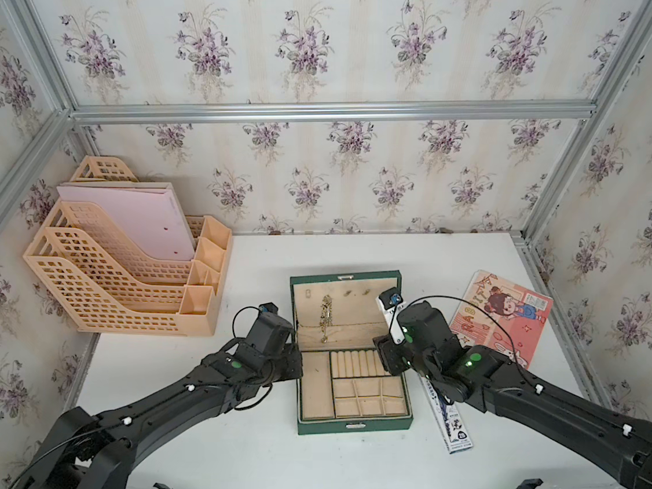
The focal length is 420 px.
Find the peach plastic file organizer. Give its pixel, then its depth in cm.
(102, 289), 87.6 cm
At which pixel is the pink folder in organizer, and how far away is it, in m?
(156, 226), 0.970 m
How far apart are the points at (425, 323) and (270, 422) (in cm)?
44.2
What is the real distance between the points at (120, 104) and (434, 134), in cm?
74.9
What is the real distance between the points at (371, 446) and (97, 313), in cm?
67.0
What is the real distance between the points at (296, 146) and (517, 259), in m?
0.684
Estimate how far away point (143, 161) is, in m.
1.101
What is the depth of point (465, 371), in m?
0.586
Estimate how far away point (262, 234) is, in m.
1.258
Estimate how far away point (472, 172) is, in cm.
113.4
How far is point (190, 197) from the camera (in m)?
1.196
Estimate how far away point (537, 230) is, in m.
1.241
